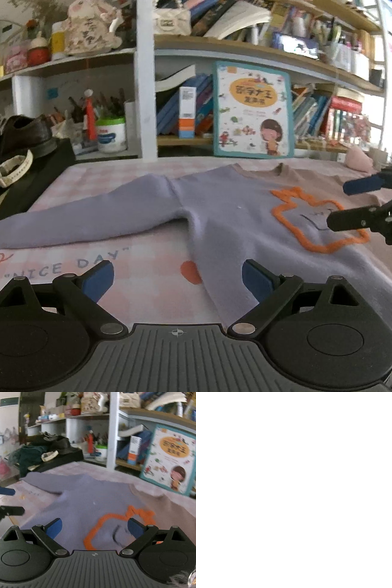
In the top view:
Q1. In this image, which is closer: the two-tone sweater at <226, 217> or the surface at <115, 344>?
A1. the surface at <115, 344>

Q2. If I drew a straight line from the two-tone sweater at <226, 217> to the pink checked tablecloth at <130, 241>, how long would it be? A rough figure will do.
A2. 5 inches

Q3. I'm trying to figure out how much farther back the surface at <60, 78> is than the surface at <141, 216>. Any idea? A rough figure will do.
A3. 15 inches

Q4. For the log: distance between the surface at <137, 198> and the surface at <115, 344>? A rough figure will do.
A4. 12 inches

